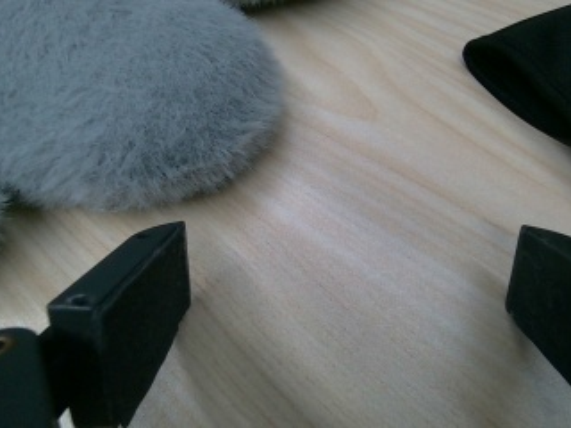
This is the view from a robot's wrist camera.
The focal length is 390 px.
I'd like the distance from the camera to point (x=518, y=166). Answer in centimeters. 11.9 cm
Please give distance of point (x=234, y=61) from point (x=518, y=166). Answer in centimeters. 9.4 cm
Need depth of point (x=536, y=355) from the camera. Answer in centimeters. 9.3 cm
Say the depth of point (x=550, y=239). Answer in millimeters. 75 mm
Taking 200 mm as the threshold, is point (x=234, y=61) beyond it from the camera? no
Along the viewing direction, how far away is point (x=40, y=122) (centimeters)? 10.4 cm
